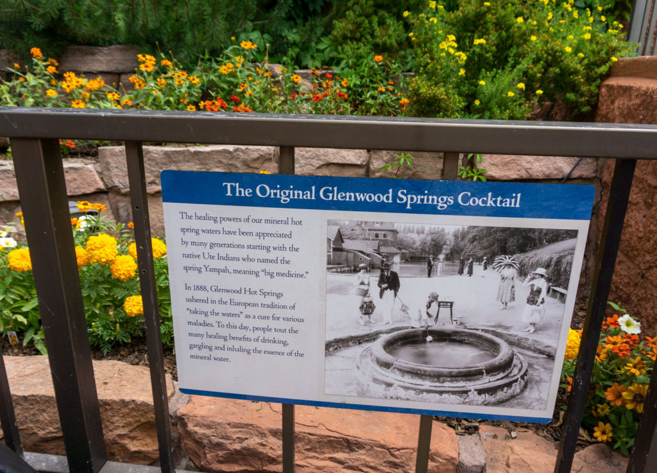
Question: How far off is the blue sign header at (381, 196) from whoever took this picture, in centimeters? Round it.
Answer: 92 centimeters.

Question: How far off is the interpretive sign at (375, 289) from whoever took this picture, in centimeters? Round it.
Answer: 95 centimeters.

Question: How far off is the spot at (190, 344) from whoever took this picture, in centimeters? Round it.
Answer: 105 centimeters.

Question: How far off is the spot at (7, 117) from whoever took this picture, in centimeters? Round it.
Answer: 95 centimeters.

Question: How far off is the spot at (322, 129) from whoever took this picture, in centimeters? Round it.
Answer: 89 centimeters.

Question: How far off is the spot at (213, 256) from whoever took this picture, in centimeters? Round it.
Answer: 99 centimeters.

